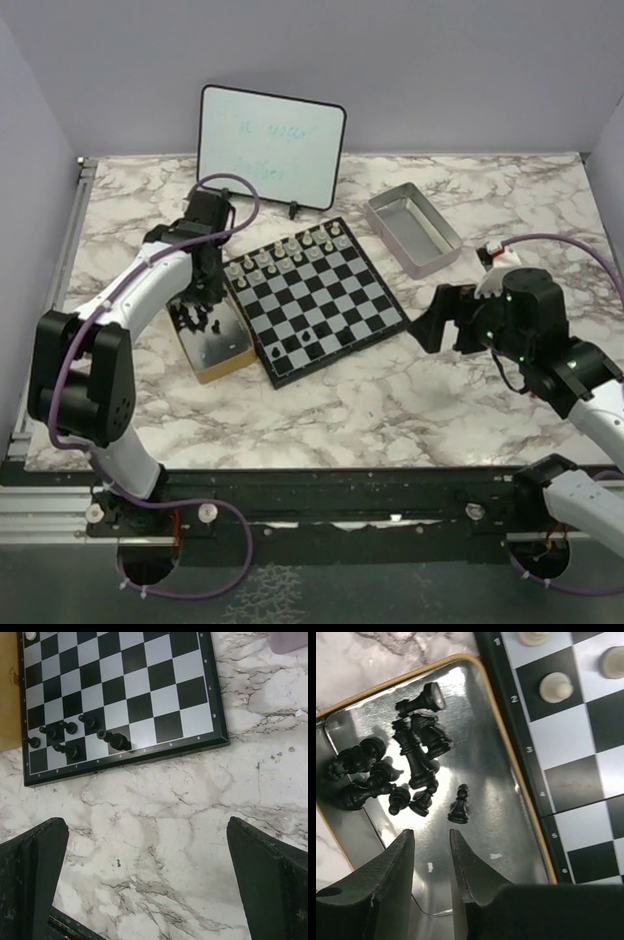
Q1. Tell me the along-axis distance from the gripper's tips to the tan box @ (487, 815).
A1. around 4.8 centimetres

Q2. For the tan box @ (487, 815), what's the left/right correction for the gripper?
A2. right by 3.9 centimetres

